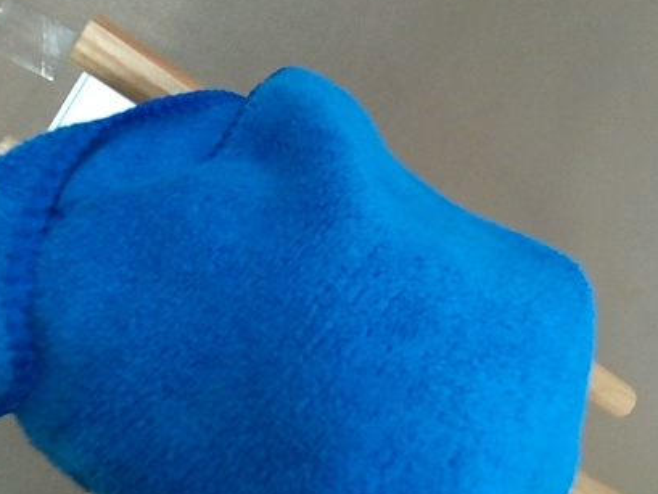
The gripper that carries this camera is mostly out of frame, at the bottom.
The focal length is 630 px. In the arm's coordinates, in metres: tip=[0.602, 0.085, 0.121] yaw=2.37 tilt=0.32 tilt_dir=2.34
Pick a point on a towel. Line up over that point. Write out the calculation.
Towel: pixel (272, 359)
Going straight down, the gripper lands at: (183, 364)
Error right in the picture ≈ -0.010 m (measured in the arm's xy plane; from this camera angle, the point appears right of the landing spot)
Error up in the picture ≈ 0.049 m
Picture right, in the arm's axes = (cos(yaw), sin(yaw)) = (cos(2.37), sin(2.37)) = (-0.717, 0.697)
Picture up, in the arm's axes = (-sin(yaw), cos(yaw)) = (-0.697, -0.717)
Move = error right * picture right + error up * picture up = -0.010 * (-0.717, 0.697) + 0.049 * (-0.697, -0.717) = (-0.027, -0.042) m
New position = tip + move = (0.602, 0.085) + (-0.027, -0.042) = (0.575, 0.043) m
Distance to move = sqrt((-0.027)^2 + (-0.042)^2) = 0.050 m
Lined up to begin with (within 0.02 m)? 0.050 >= 0.02, so no
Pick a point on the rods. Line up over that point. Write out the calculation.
Rods: pixel (123, 53)
Going straight down, the gripper lands at: (183, 364)
Error right in the picture ≈ -0.029 m
Error up in the picture ≈ 0.114 m
Picture right, in the arm's axes = (cos(yaw), sin(yaw)) = (cos(2.37), sin(2.37)) = (-0.717, 0.697)
Picture up, in the arm's axes = (-sin(yaw), cos(yaw)) = (-0.697, -0.717)
Move = error right * picture right + error up * picture up = -0.029 * (-0.717, 0.697) + 0.114 * (-0.697, -0.717) = (-0.059, -0.102) m
New position = tip + move = (0.602, 0.085) + (-0.059, -0.102) = (0.543, -0.017) m
Distance to move = sqrt((-0.059)^2 + (-0.102)^2) = 0.118 m
Lined up to begin with (within 0.02 m)? 0.118 >= 0.02, so no
